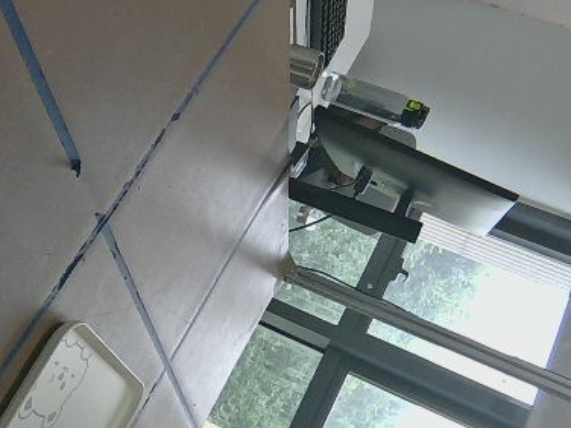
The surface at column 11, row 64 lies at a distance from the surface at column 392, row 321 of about 114.6 cm.
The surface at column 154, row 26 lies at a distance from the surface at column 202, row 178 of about 26.6 cm.
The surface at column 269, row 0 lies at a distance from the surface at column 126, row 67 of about 29.7 cm.
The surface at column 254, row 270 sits 124.9 cm from the camera.
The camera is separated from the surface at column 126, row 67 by 58.3 cm.
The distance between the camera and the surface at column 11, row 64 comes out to 44.4 cm.
